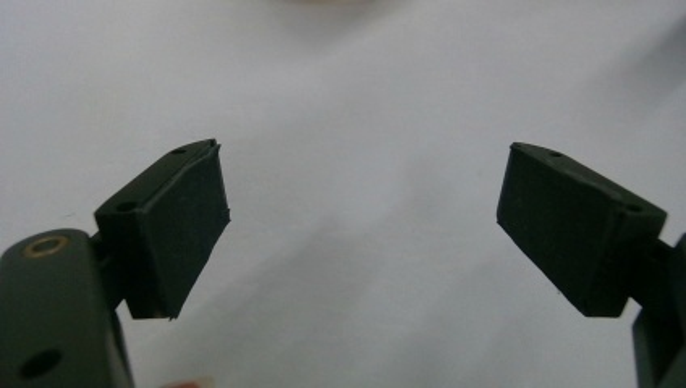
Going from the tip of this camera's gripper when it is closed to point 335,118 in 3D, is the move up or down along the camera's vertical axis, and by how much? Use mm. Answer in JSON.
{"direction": "up", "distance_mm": 31}

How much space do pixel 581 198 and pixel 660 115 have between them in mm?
156

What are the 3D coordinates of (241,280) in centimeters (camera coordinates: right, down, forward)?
(-3.7, 3.1, 12.6)

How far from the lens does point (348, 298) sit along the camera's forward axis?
0.410 ft

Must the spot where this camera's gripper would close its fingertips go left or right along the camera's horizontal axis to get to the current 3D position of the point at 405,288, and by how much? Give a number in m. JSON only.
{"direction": "right", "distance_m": 0.018}

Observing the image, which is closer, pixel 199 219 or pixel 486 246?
pixel 199 219

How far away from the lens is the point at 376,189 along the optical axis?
148mm

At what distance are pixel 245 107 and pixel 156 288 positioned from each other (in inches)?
4.49

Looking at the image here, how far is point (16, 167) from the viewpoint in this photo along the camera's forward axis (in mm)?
146

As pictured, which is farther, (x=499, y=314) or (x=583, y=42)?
(x=583, y=42)

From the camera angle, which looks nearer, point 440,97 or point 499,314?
point 499,314

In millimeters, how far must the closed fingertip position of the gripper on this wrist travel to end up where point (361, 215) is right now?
36

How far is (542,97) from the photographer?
0.179 m

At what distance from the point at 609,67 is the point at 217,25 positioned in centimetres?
21.9

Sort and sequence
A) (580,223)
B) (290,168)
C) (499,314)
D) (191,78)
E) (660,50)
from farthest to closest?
(660,50) > (191,78) > (290,168) > (499,314) > (580,223)

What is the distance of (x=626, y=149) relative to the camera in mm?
164

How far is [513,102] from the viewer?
0.176 m

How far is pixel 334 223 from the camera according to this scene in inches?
5.48

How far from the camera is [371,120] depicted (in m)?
0.166

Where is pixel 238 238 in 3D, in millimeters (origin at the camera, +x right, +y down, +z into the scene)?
(-40, 17, 134)

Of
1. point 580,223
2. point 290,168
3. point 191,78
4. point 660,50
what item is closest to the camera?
point 580,223

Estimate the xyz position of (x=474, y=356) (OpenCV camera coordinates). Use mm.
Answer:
(44, 54, 117)

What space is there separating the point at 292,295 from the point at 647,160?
0.172 m

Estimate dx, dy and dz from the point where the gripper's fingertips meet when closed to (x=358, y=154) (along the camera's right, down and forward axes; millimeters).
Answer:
(2, -13, 48)

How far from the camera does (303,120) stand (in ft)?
0.540

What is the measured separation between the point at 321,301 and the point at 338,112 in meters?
0.089

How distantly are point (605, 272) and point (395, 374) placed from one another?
0.232 ft
